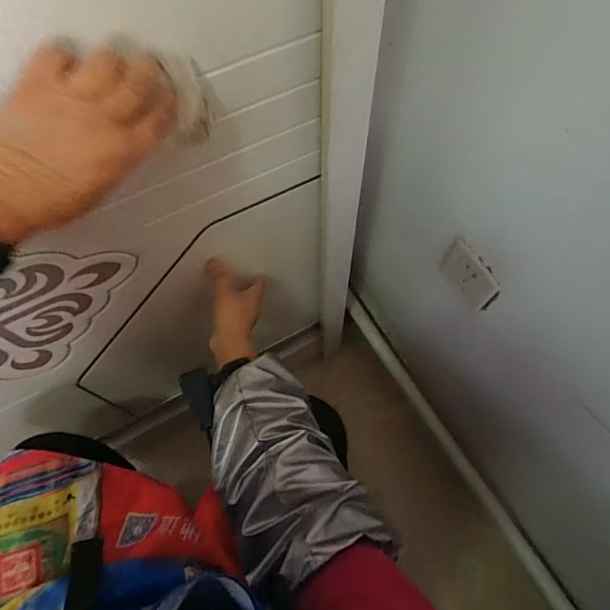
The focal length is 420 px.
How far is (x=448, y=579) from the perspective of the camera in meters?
0.975

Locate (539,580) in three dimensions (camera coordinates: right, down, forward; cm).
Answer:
(42.3, 49.7, 76.2)

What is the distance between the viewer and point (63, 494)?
20.44 inches

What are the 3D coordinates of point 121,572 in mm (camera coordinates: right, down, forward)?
(-199, 289, 456)

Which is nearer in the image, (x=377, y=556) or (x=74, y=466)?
(x=377, y=556)

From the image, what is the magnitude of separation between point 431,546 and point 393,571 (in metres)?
0.807

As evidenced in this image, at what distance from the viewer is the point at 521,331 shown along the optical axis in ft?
1.844

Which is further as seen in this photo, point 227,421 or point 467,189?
point 467,189

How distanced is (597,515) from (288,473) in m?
0.525

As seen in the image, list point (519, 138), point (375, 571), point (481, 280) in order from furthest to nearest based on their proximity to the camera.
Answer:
1. point (481, 280)
2. point (519, 138)
3. point (375, 571)

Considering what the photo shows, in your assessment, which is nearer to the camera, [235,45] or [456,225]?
[235,45]

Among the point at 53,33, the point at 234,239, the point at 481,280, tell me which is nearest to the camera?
the point at 53,33

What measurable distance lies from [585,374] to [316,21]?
47.4 centimetres

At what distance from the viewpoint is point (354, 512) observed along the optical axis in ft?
1.264

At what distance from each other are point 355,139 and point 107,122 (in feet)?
0.871

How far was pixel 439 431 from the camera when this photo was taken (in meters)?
0.889

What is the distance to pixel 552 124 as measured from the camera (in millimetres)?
453

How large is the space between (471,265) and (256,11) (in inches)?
15.93

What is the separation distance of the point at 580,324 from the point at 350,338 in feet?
2.073

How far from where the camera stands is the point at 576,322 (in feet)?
1.420

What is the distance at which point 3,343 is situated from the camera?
1.624ft

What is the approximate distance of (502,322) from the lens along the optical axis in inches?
23.71

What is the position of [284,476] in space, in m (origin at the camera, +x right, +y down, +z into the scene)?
(-0.020, 0.167, 0.412)
